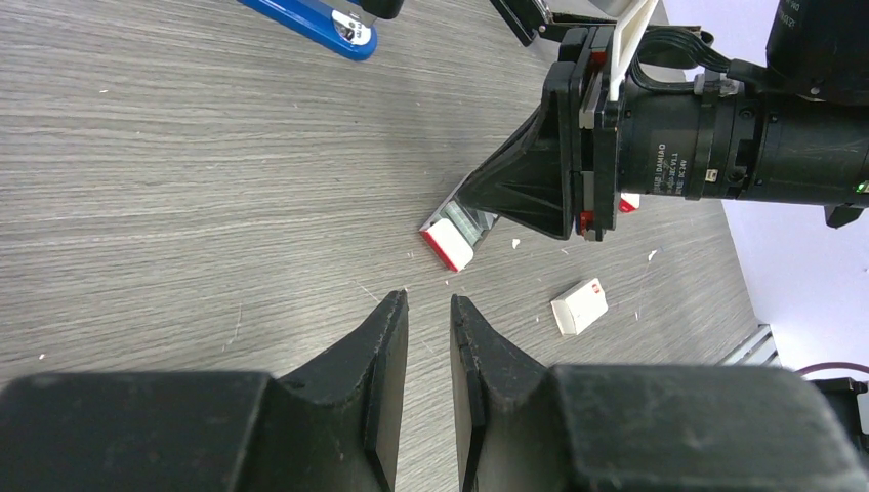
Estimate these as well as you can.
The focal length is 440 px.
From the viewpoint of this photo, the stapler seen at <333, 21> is 11 inches away.
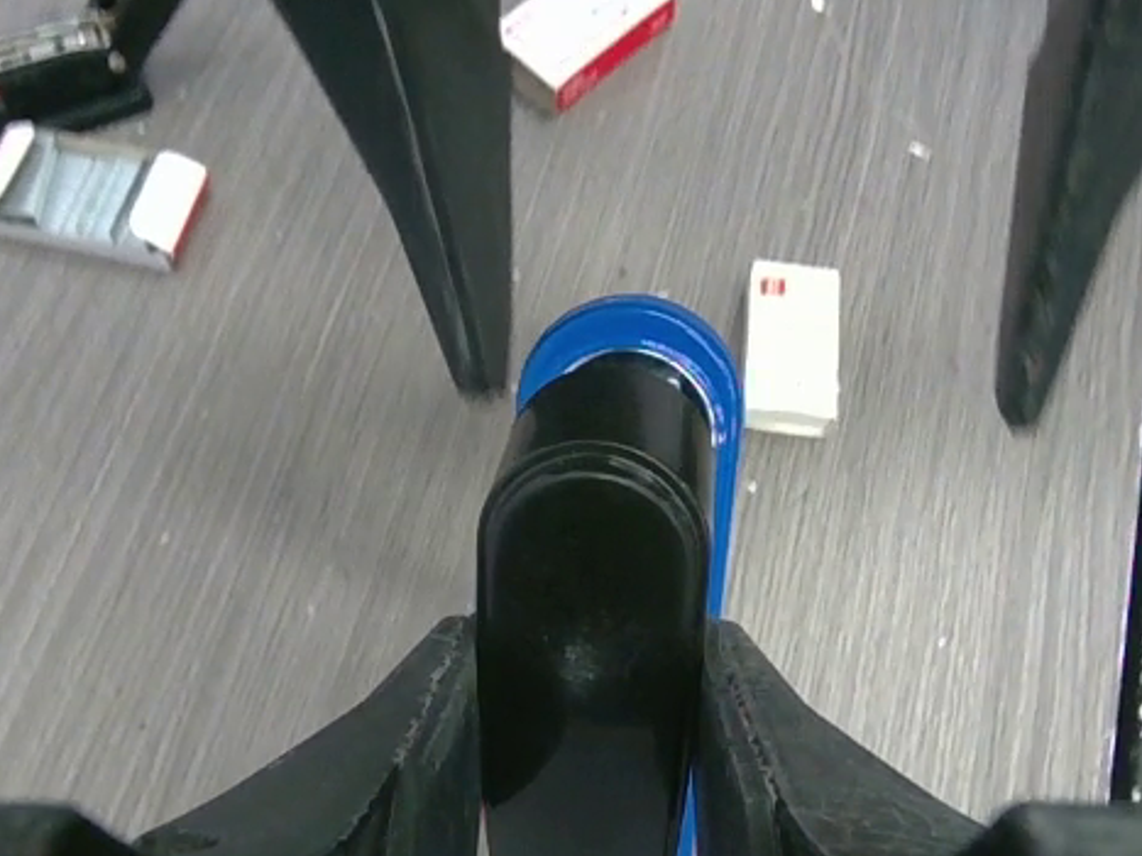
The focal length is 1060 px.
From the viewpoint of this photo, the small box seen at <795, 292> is 14 inches away.
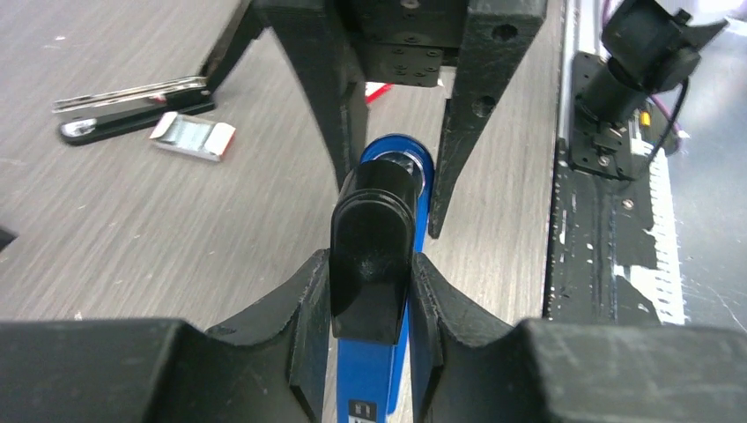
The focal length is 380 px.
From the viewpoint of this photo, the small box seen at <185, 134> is 15 inches away.
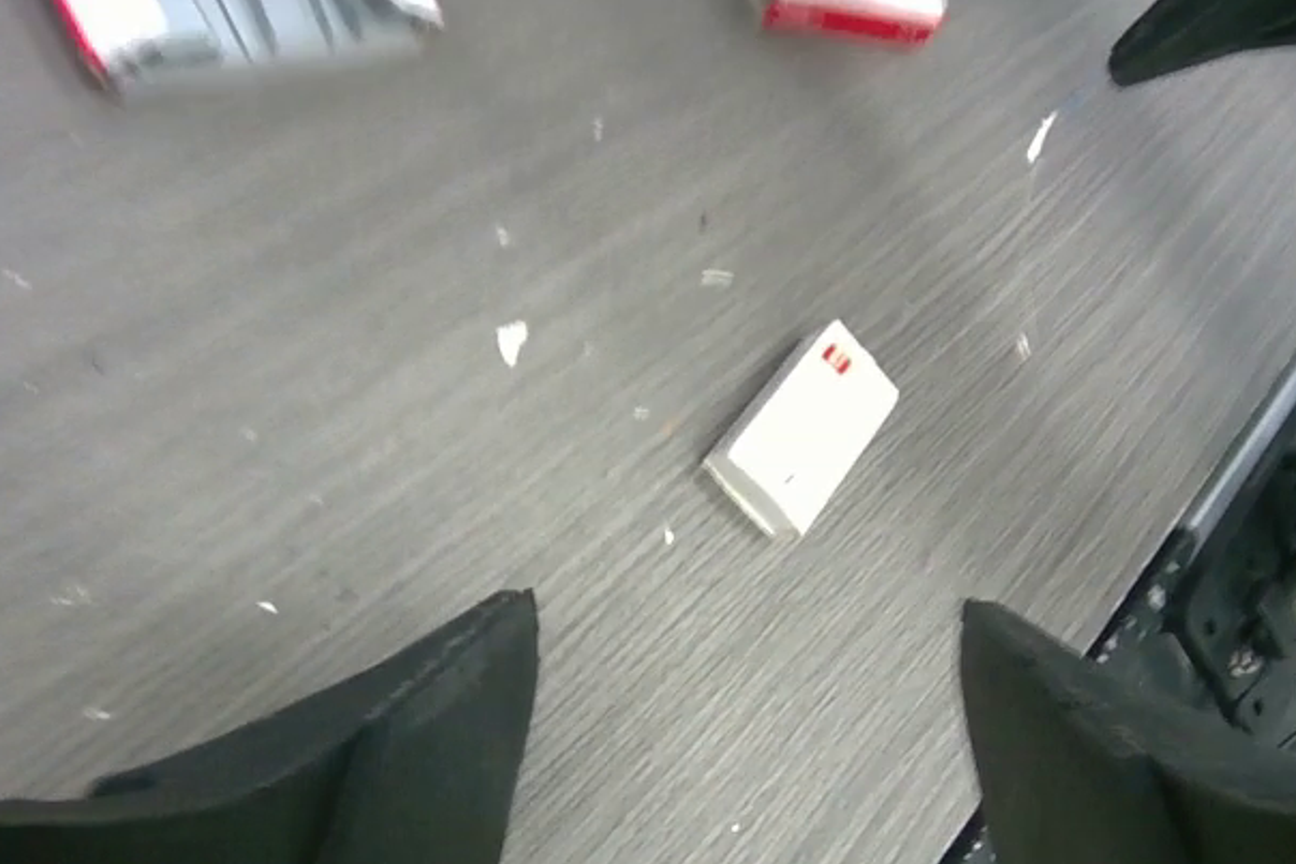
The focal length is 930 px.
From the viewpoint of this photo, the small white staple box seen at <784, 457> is 10 inches away.
